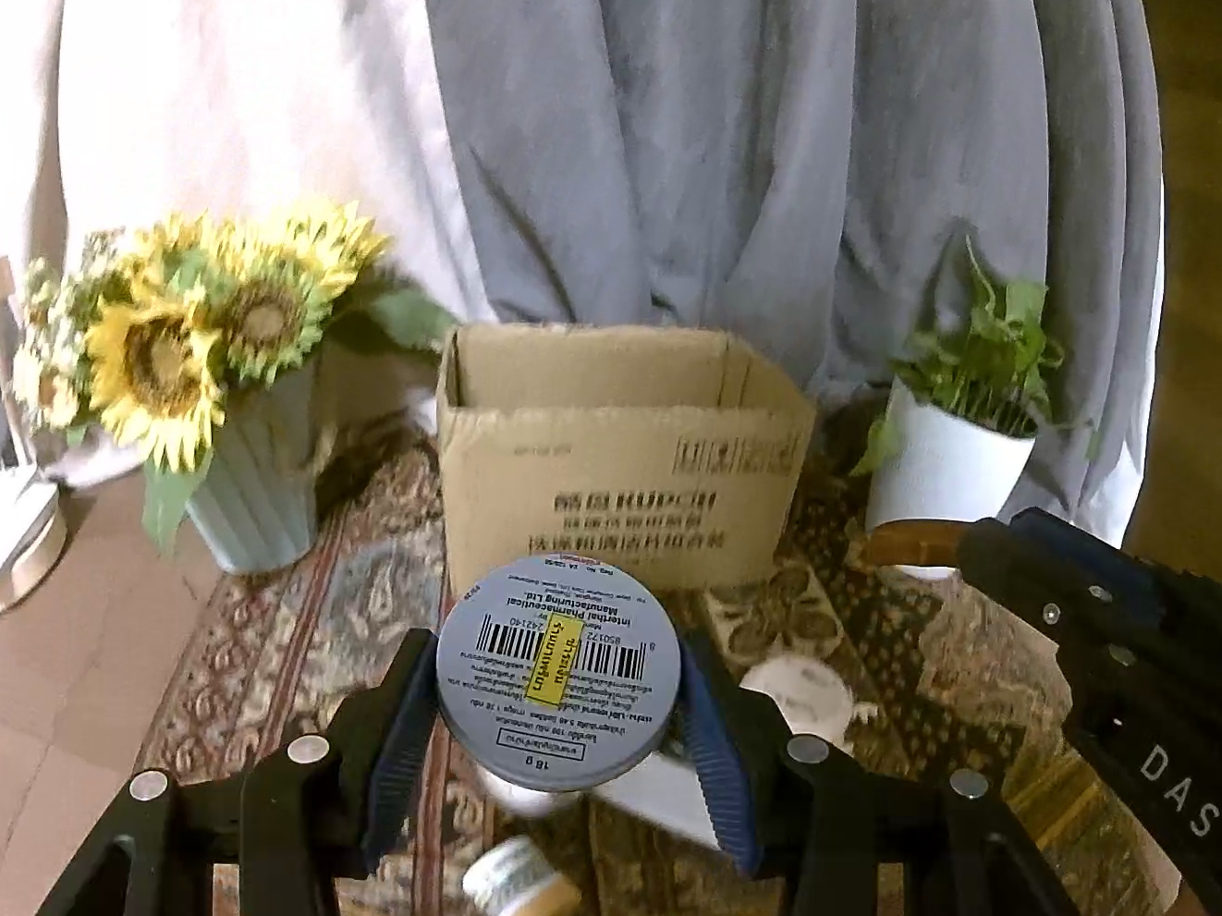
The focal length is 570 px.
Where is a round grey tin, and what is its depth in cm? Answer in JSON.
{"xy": [560, 660], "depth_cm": 9.8}
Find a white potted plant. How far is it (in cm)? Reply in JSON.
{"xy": [950, 443], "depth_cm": 34.0}
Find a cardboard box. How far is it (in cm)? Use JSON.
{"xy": [647, 451], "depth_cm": 31.8}
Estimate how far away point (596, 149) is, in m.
0.345
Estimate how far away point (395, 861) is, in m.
0.229
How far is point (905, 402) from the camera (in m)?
0.365
